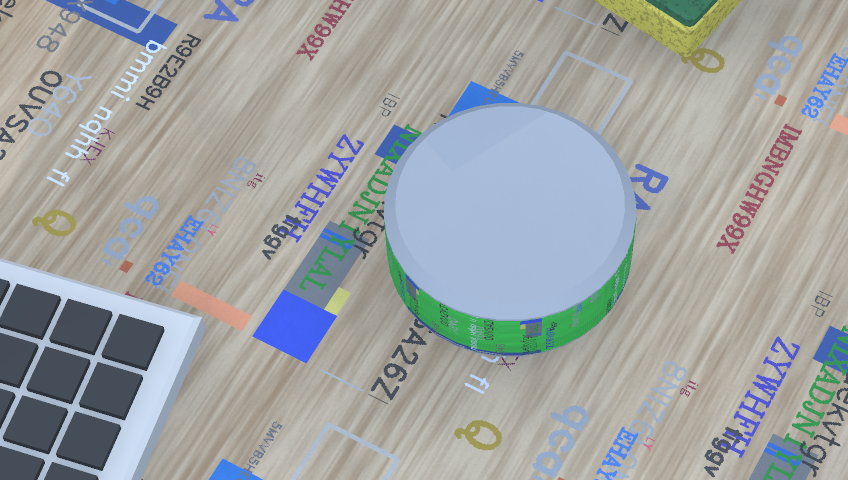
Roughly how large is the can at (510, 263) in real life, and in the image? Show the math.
Actual span ≈ 8.8 cm
Edges: (510, 103), (510, 356)
Apparent span = 356 - 103 = 253 px
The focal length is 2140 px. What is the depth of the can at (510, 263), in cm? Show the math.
Depth = focal length * actual span / apparent span = 2140 * 8.8 / 253 = 74.4 cm
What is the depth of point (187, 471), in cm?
70.9
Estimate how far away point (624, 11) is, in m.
0.788
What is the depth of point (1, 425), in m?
0.704
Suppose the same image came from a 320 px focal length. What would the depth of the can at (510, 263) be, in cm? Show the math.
Depth = focal length * actual span / apparent span = 320 * 8.8 / 253 = 11.1 cm
